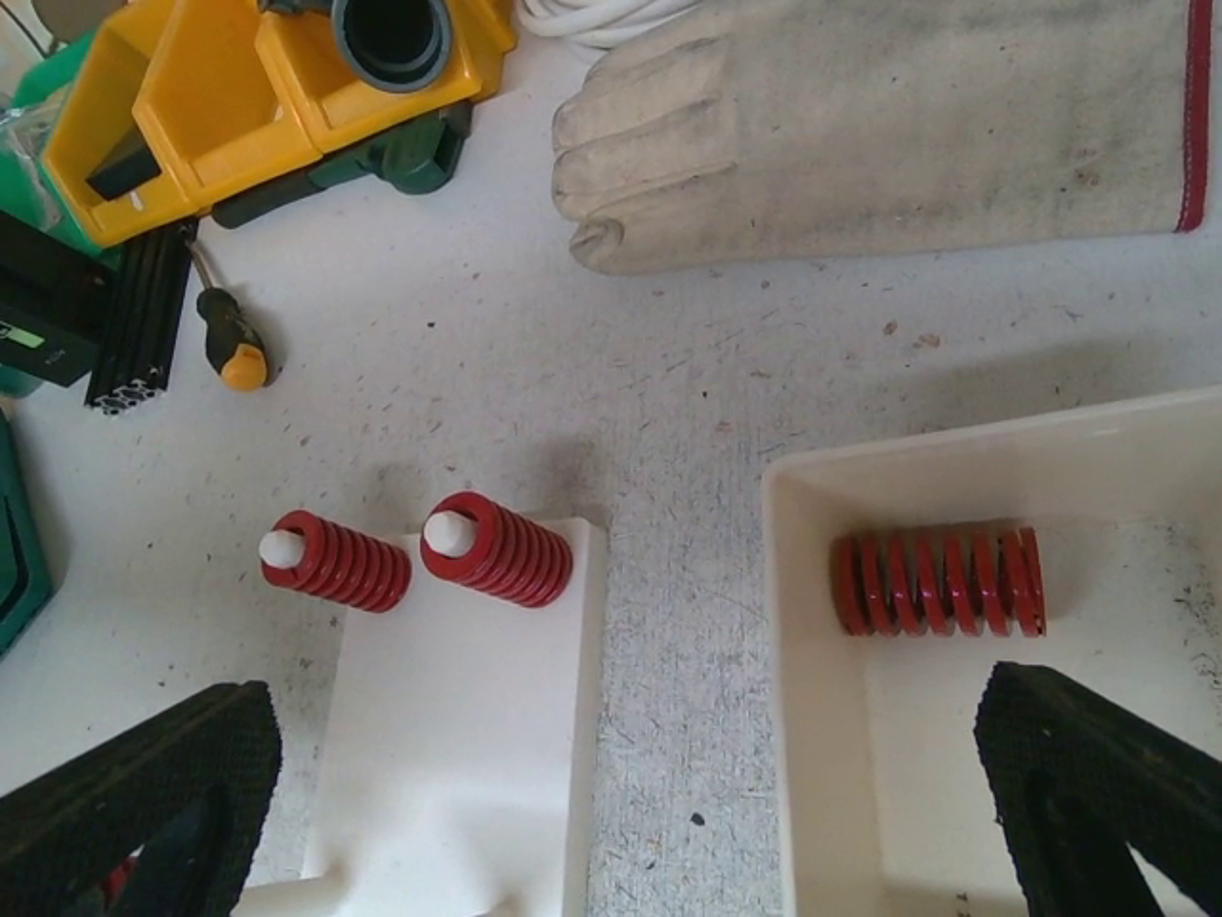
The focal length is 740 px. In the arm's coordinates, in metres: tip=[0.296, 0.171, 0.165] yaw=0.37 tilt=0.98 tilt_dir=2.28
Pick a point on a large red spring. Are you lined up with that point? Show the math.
Large red spring: pixel (913, 583)
Going straight down, the gripper lands at: (793, 749)
Offset right in the picture ≈ 0.028 m
Offset up in the picture ≈ 0.045 m
Picture right, in the arm's axes = (cos(yaw), sin(yaw)) = (cos(0.37), sin(0.37)) = (0.932, 0.362)
Picture up, in the arm's axes = (-sin(yaw), cos(yaw)) = (-0.362, 0.932)
Move = offset right · picture right + offset up · picture up = 0.028 · (0.932, 0.362) + 0.045 · (-0.362, 0.932) = (0.010, 0.052) m
Target = tip + move = (0.296, 0.171) + (0.010, 0.052) = (0.306, 0.223) m
Length of the move = √(0.010² + 0.052²) = 0.053 m
Lined up (within 0.02 m)? 0.053 ≥ 0.02, so no
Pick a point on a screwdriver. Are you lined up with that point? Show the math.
Screwdriver: pixel (235, 352)
Going straight down, the gripper lands at: (793, 749)
Offset right in the picture ≈ -0.304 m
Offset up in the picture ≈ 0.215 m
Picture right, in the arm's axes = (cos(yaw), sin(yaw)) = (cos(0.37), sin(0.37)) = (0.932, 0.362)
Picture up, in the arm's axes = (-sin(yaw), cos(yaw)) = (-0.362, 0.932)
Move = offset right · picture right + offset up · picture up = -0.304 · (0.932, 0.362) + 0.215 · (-0.362, 0.932) = (-0.361, 0.090) m
Target = tip + move = (0.296, 0.171) + (-0.361, 0.090) = (-0.065, 0.261) m
Length of the move = √((-0.361)² + 0.090²) = 0.372 m
Lined up (within 0.02 m)? 0.372 ≥ 0.02, so no
